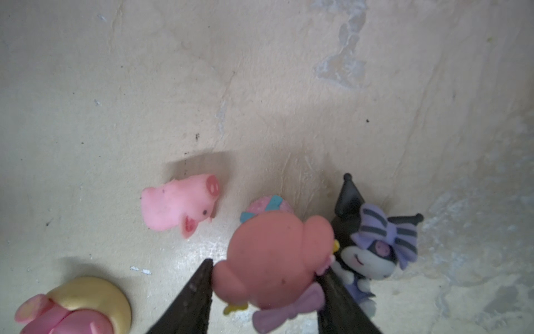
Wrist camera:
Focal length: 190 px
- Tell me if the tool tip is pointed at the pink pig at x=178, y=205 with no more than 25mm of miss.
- No
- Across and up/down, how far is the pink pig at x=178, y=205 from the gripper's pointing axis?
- The gripper should go 44mm left and 24mm up.
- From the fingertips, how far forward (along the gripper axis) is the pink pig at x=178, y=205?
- Around 20mm forward.
